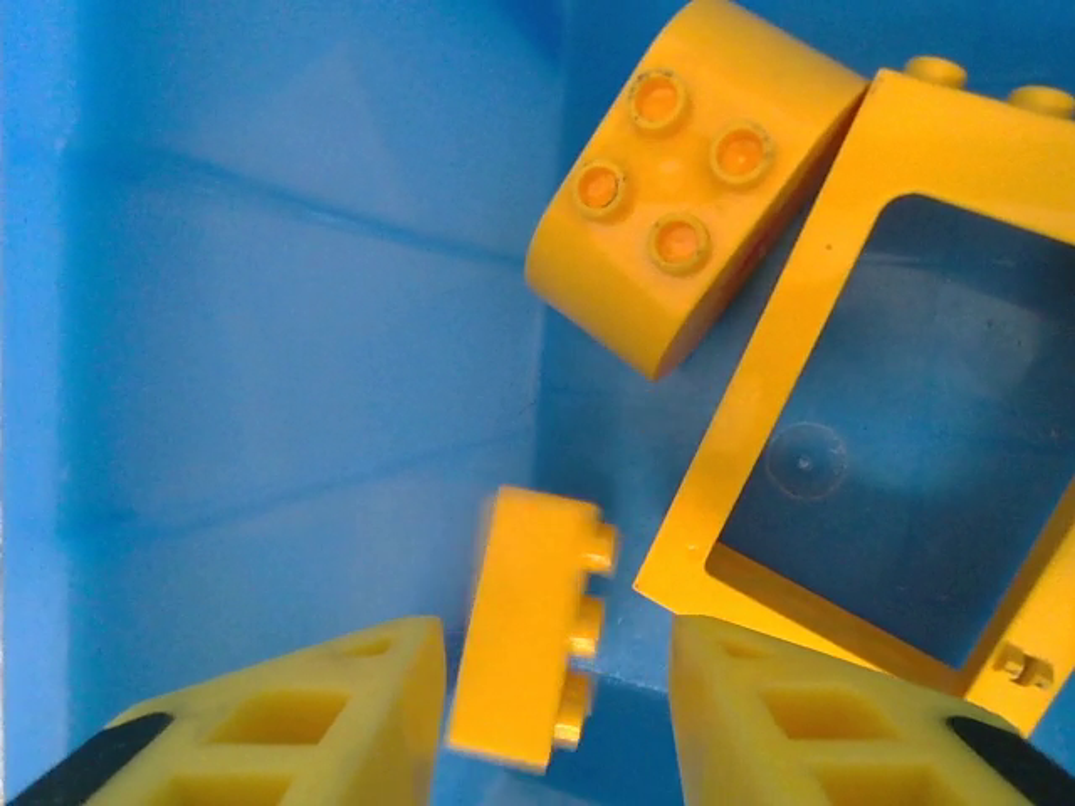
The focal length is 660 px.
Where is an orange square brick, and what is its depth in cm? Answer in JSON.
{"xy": [689, 185], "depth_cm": 10.5}
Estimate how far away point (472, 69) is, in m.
0.12
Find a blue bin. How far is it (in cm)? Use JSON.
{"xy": [252, 338], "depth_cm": 8.7}
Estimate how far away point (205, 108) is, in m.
0.07
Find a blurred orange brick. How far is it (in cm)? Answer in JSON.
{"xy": [524, 623], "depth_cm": 12.4}
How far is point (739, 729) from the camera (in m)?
0.06
